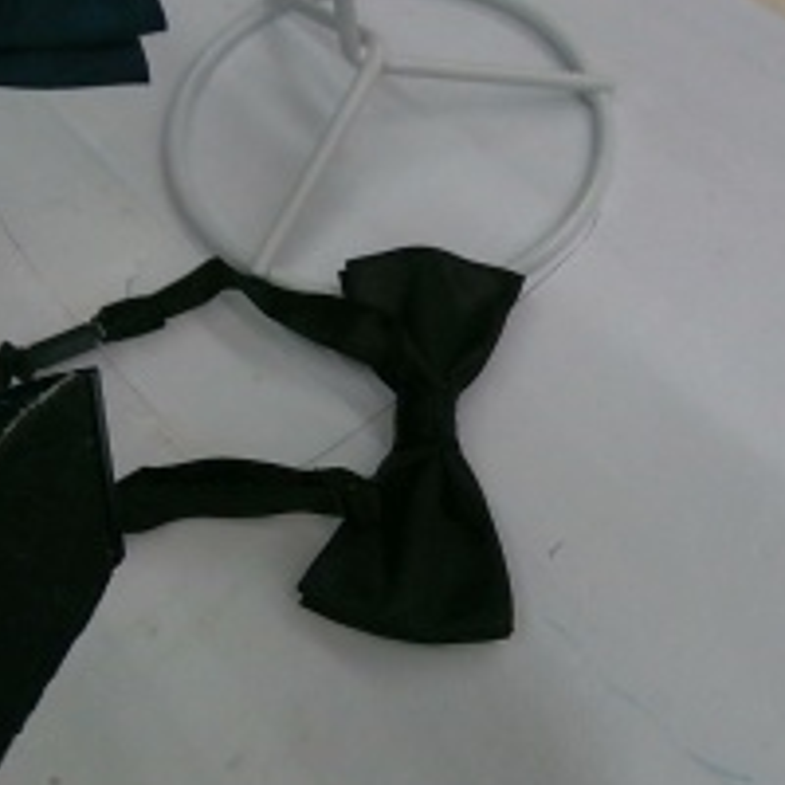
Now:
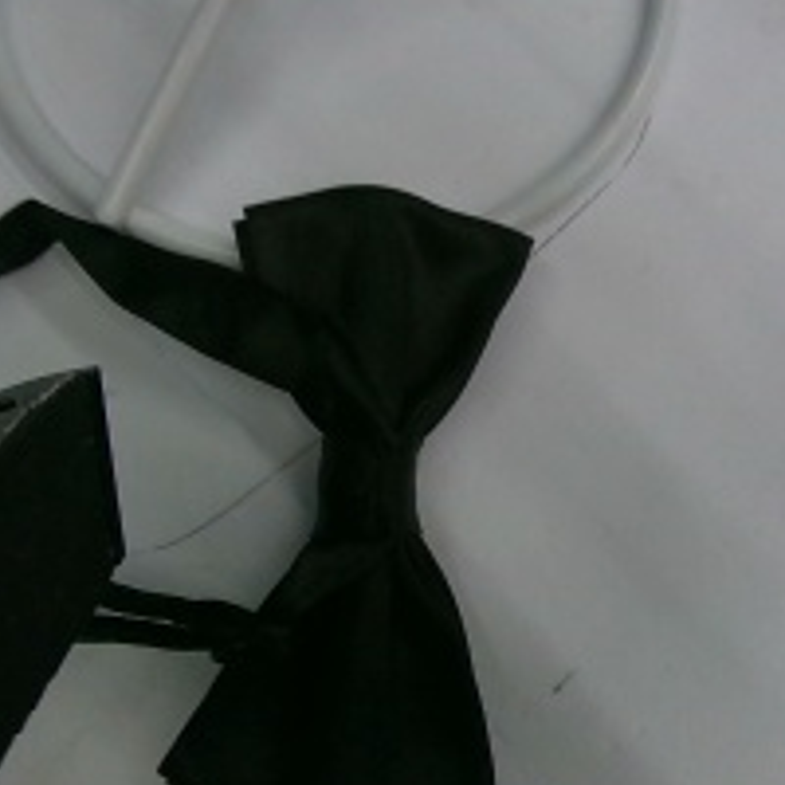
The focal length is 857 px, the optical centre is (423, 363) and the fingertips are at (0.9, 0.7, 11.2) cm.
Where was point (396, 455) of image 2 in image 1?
[444, 395]
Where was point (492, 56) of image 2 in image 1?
[496, 178]
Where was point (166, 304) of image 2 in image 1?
[297, 317]
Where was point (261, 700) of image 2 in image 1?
[362, 539]
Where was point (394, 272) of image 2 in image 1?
[438, 295]
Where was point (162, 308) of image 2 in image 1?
[295, 319]
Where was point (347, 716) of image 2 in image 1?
[417, 545]
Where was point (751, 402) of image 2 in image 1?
[674, 379]
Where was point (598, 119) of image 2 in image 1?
[564, 213]
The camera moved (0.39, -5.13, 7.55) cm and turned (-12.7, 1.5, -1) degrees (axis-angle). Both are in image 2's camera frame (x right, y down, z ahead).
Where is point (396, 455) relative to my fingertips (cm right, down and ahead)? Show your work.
Match in image 1: (444, 395)
Lens distortion: small
Without the rotation = (444, 395) rotated by (12.7, -1.5, 1) degrees = (423, 203)
Parallax in y = 203 - 455 = -252 px
Pixels from centre = 203 - 363 = -160 px
Depth = (focal length * move down - pixels from centre * move ahead) / parallax = (857 * (-5.13) - (-160) * 7.55) / (-252) = (-4396.41 - (-1208)) / (-252) = -3188.41 / (-252) = 12.7 cm
Right of the camera = (x - centre x) * depth / focal length = (396 - 423) * 12.7 / 857 = -0.4 cm
Down from the camera = (y - centre y) * depth / focal length = (455 - 363) * 12.7 / 857 = 1.4 cm
From the fingertips = (right, down, depth) - fingertips = (-0.4, 1.4, 12.7) - (0.9, 0.7, 11.2) = (-1.3, 0.7, 1.5) cm
Between the fingers? maybe
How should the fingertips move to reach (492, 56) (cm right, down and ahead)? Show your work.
Match in image 1: (496, 178)
Lens distortion: small
Without the rotation = (496, 178) rotated by (12.7, -1.5, 1) degrees = (483, -33)
Parallax in y = -33 - 56 = -89 px
Pixels from centre = -33 - 363 = -396 px
Depth = (focal length * move down - pixels from centre * move ahead) / parallax = (857 * (-5.13) - (-396) * 7.55) / (-89) = (-4396.41 - (-2989.8)) / (-89) = -1406.61 / (-89) = 15.8 cm
Right of the camera = (x - centre x) * depth / focal length = (492 - 423) * 15.8 / 857 = 1.3 cm
Down from the camera = (y - centre y) * depth / focal length = (56 - 363) * 15.8 / 857 = -5.7 cm
From the fingertips = (right, down, depth) - fingertips = (1.3, -5.7, 15.8) - (0.9, 0.7, 11.2) = (0.4, -6.4, 4.6) cm
Between the fingers? no
